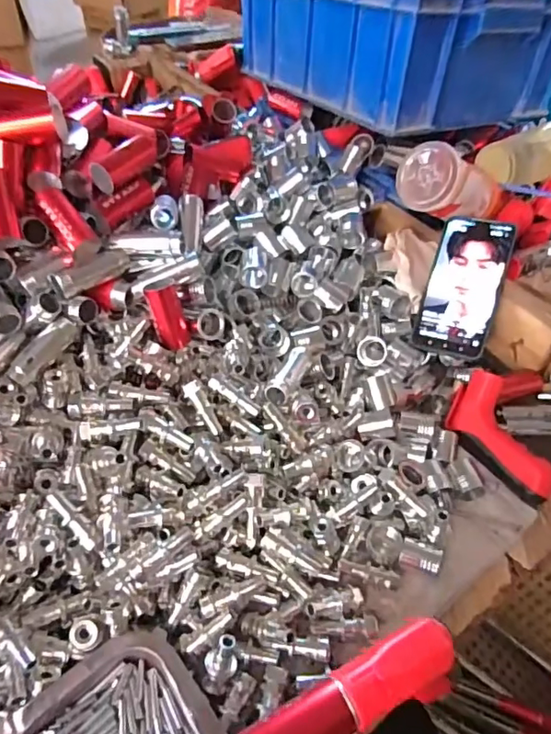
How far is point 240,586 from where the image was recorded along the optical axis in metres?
0.394

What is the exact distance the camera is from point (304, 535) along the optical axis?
434 millimetres

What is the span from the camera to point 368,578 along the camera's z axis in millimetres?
425

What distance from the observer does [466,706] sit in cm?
80.0

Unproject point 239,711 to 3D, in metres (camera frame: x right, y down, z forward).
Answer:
(-0.026, 0.246, 0.360)

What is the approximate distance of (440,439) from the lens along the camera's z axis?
513mm

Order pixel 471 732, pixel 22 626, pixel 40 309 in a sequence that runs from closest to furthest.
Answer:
1. pixel 22 626
2. pixel 40 309
3. pixel 471 732

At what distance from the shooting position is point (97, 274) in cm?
47.2

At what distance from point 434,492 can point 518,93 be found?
1.782 feet

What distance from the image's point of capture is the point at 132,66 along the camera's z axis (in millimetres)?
1006

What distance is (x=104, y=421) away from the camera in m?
0.419

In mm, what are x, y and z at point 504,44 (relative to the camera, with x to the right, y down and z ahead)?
(268, -378, 627)

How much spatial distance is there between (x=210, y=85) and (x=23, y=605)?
81.6cm

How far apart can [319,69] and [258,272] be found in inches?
13.78

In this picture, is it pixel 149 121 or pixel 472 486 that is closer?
pixel 472 486

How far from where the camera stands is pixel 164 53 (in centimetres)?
100.3

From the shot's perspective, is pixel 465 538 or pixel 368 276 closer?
pixel 465 538

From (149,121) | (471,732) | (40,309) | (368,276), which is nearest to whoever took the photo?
(40,309)

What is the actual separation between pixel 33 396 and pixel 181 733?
293 mm

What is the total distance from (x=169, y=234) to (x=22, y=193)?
0.445 ft

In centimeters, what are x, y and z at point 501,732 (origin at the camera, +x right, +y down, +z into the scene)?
(34.4, 55.7, 77.4)

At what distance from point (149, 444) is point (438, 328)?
32.7cm

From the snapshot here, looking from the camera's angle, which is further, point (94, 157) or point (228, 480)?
point (94, 157)
